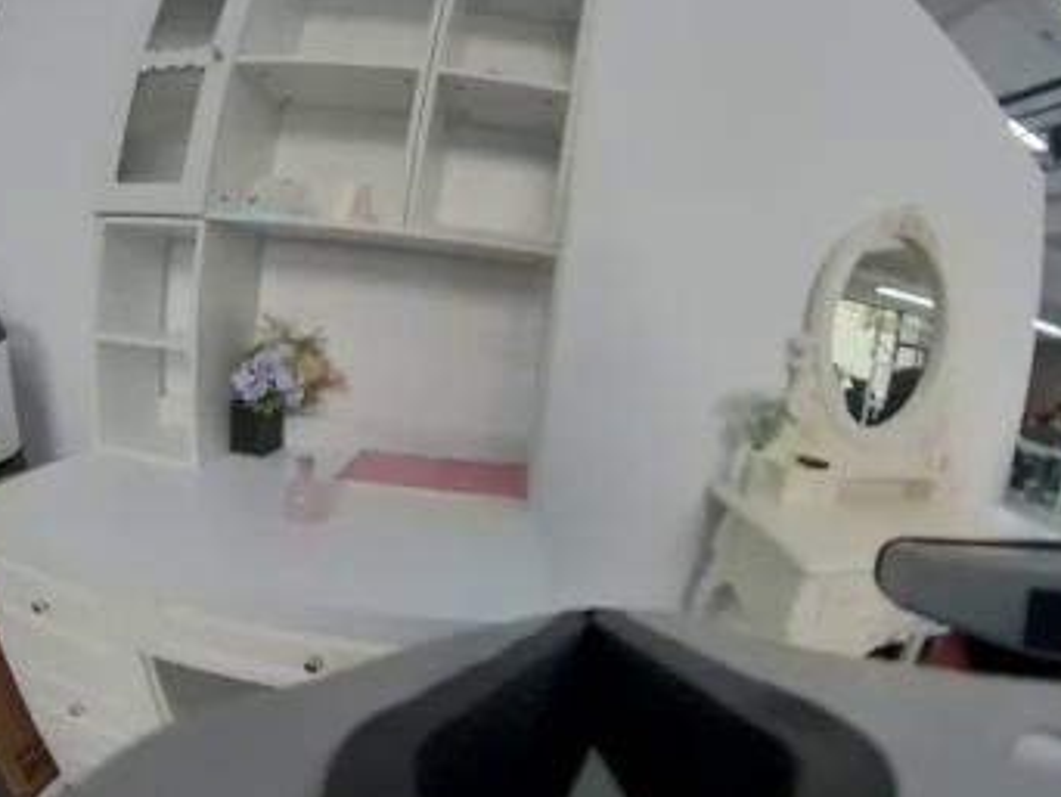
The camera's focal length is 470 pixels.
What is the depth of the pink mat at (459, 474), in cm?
102.8
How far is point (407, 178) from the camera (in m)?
0.769
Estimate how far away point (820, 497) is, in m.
1.070
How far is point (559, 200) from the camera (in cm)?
81.1
